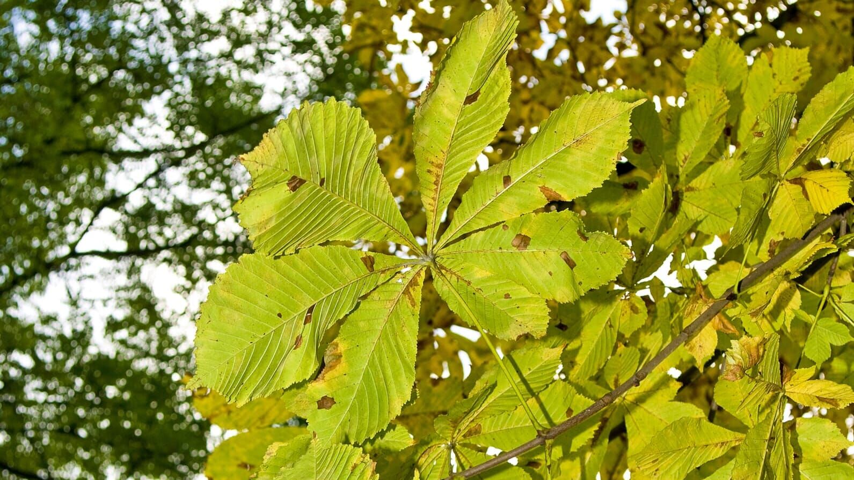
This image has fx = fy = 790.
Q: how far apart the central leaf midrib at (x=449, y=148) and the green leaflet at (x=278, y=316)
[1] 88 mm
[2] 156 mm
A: 2
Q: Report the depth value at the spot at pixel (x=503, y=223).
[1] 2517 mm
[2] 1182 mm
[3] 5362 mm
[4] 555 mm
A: 4
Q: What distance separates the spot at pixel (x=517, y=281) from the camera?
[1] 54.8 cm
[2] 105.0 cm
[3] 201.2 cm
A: 1
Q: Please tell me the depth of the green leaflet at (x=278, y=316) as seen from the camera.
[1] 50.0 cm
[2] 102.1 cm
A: 1
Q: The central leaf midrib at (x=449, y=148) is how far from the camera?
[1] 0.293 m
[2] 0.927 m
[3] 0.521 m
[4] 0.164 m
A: 3
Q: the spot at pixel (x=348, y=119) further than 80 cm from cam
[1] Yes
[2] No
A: 2
